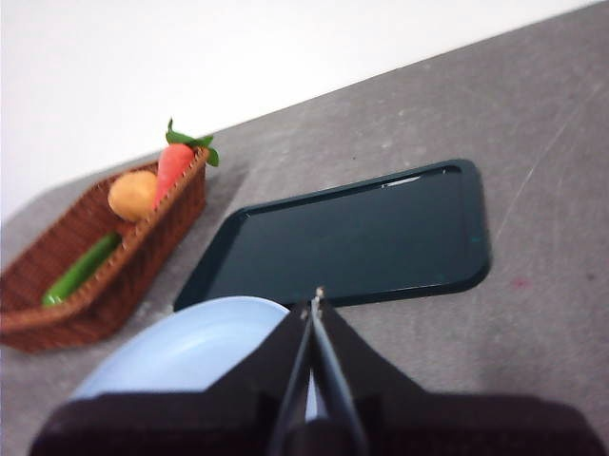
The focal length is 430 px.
Pixel (x=362, y=180) is further than pixel (x=544, y=227) by how much?
1. 15.3 centimetres 2. 71.5 centimetres 3. 33.1 centimetres
1.
Are the camera and pixel (x=371, y=236) separated by more than 50 centimetres?
1. No 2. Yes
1.
Note to self: check how much farther pixel (x=79, y=172) is from the camera than pixel (x=140, y=19).
1. 83.8 centimetres 2. 171.3 centimetres 3. 41.0 centimetres 4. 20.1 centimetres
4.
does pixel (x=302, y=53) sit further than 50 centimetres away from the lens
1. Yes 2. No
1.
How far is pixel (x=79, y=172) to pixel (x=336, y=277)?
1. 78.4 centimetres 2. 256.2 centimetres 3. 141.7 centimetres
1.
